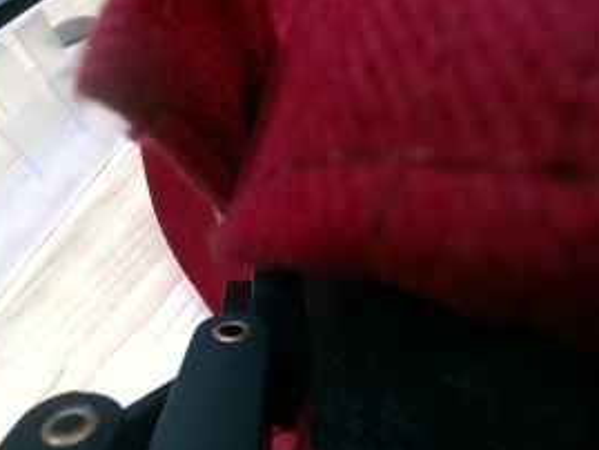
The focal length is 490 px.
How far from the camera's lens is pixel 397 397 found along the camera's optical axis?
0.198ft

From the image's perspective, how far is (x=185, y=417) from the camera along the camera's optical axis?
0.06 metres

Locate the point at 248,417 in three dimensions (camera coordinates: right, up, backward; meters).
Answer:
(-0.007, -0.025, -0.062)

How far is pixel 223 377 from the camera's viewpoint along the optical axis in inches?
2.69

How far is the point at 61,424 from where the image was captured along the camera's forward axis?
0.06 meters

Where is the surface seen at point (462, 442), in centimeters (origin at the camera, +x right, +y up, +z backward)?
(1.8, -2.5, -5.6)

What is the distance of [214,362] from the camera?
0.233ft

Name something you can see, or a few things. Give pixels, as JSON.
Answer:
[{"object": "red weave", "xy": [486, 128]}]

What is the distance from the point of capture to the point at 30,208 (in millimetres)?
282

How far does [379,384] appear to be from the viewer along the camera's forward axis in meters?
0.06

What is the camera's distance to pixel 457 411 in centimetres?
5.6

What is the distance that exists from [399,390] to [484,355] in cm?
1.1
